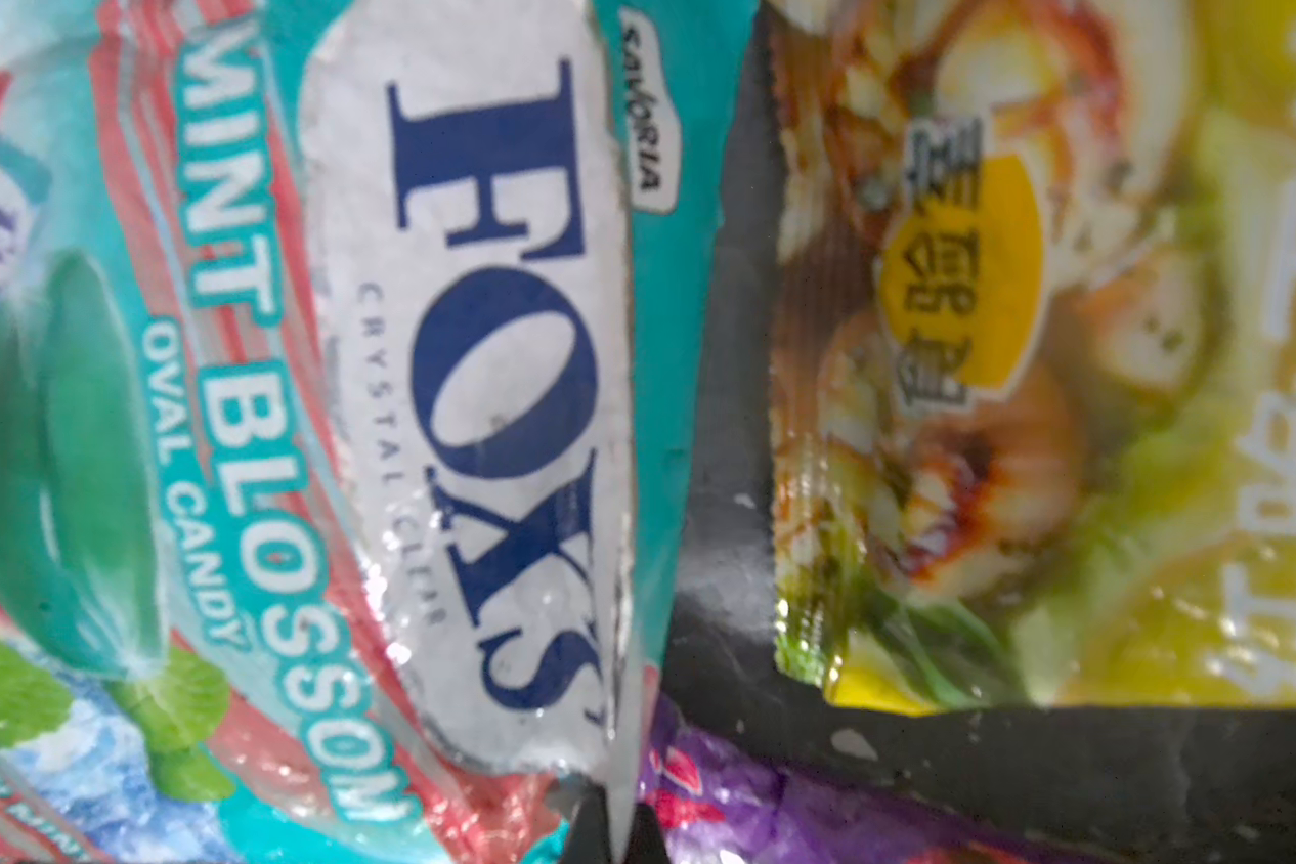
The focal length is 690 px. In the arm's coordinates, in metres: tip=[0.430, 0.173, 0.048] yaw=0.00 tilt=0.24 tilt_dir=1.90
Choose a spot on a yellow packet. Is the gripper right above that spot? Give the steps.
Yellow packet: at (1275, 303)
Going straight down, the gripper lands at: (627, 685)
Gap right in the picture ≈ 0.066 m
Gap up in the picture ≈ 0.067 m
Picture right, in the arm's axes = (cos(yaw), sin(yaw)) = (cos(0.00), sin(0.00)) = (1.000, 0.000)
Picture up, in the arm's axes = (-sin(yaw), cos(yaw)) = (0.000, 1.000)
Move = gap right × picture right + gap up × picture up = 0.066 × (1.000, 0.000) + 0.067 × (0.000, 1.000) = (0.066, 0.067) m
New position = tip + move = (0.430, 0.173) + (0.066, 0.067) = (0.496, 0.240) m
Length of the move = √(0.066² + 0.067²) = 0.094 m
Lined up (within 0.02 m)? 0.094 ≥ 0.02, so no
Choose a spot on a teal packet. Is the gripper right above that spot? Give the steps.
Teal packet: at (317, 378)
Going straight down, the gripper lands at: (627, 685)
Gap right in the picture ≈ -0.031 m
Gap up in the picture ≈ 0.059 m
Picture right, in the arm's axes = (cos(yaw), sin(yaw)) = (cos(0.00), sin(0.00)) = (1.000, 0.000)
Picture up, in the arm's axes = (-sin(yaw), cos(yaw)) = (0.000, 1.000)
Move = gap right × picture right + gap up × picture up = -0.031 × (1.000, 0.000) + 0.059 × (0.000, 1.000) = (-0.031, 0.059) m
New position = tip + move = (0.430, 0.173) + (-0.031, 0.059) = (0.399, 0.232) m
Length of the move = √((-0.031)² + 0.059²) = 0.067 m
Lined up (within 0.02 m)? 0.067 ≥ 0.02, so no
